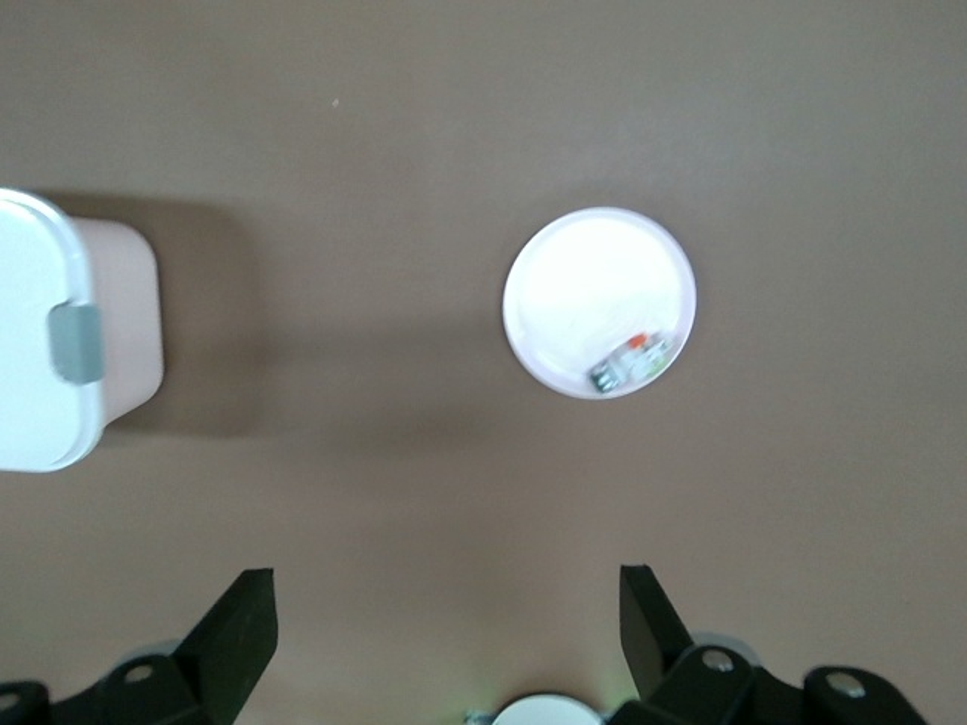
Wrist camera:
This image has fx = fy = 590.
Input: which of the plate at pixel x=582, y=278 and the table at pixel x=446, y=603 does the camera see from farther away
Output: The table, it's more distant.
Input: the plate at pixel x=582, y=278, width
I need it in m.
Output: About 0.19 m, judging by the image.
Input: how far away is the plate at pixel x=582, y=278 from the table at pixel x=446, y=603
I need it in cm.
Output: 40 cm or so.
